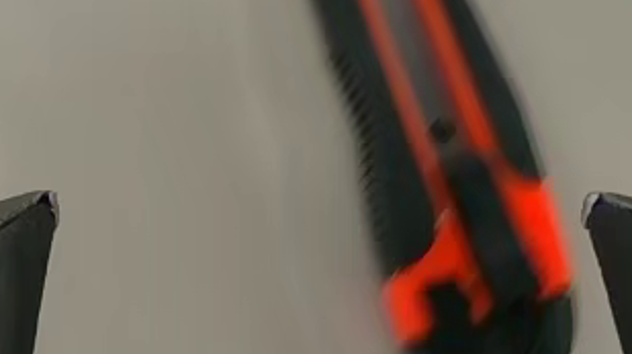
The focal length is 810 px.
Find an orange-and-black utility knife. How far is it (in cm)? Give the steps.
Pixel: (461, 207)
Edge pixels: (350, 105), (500, 67)
Span in the image = √((500 - 350)² + (105 - 67)²) = 155 px
Physical span ≈ 3.4 cm
Depth = focal length · physical span / span in the image = 810 · 3.4 / 155 = 17.8 cm
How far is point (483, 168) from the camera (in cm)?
16.5
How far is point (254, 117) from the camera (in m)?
0.18
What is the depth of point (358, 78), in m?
0.17
